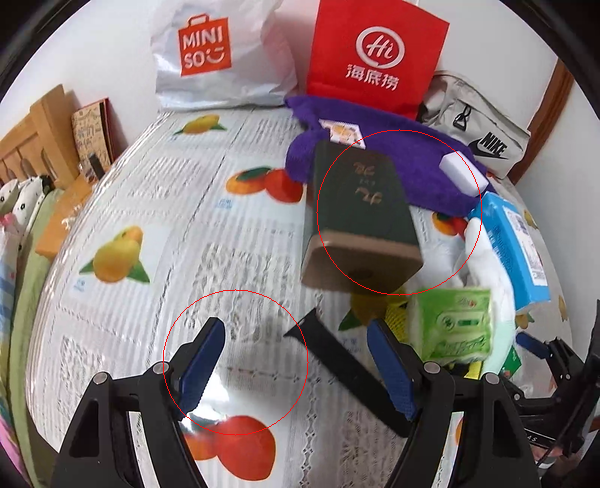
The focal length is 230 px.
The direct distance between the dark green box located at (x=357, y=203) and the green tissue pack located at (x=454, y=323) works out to 0.10 m.
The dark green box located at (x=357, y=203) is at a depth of 0.15 m.
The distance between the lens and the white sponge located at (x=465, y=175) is 0.27 m.
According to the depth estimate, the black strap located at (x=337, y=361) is 0.15 m from the camera.
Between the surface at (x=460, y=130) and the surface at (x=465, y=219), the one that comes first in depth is the surface at (x=465, y=219).
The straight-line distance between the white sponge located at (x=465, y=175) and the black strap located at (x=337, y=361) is 0.34 m.
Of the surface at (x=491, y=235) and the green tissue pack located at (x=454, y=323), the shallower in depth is the green tissue pack located at (x=454, y=323).
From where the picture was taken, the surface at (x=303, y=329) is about 0.16 m away.
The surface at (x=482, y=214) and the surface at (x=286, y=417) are 0.32 m apart.
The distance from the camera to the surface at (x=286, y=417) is 0.13 m.
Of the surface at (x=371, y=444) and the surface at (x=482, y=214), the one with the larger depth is the surface at (x=482, y=214).
